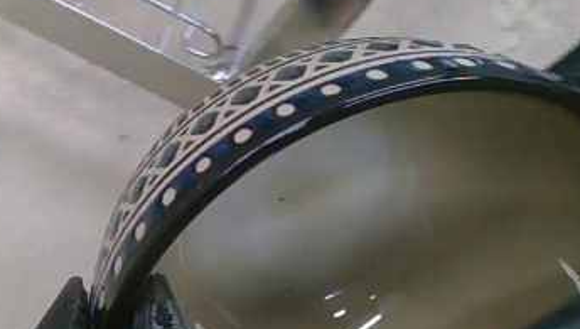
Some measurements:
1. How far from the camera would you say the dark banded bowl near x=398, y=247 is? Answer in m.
0.177 m
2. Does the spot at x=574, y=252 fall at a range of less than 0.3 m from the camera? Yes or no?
yes
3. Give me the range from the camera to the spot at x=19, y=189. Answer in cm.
29.4 cm
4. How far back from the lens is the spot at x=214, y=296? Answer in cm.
16.3 cm
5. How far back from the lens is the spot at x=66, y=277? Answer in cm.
29.2 cm
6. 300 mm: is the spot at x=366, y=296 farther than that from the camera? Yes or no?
no
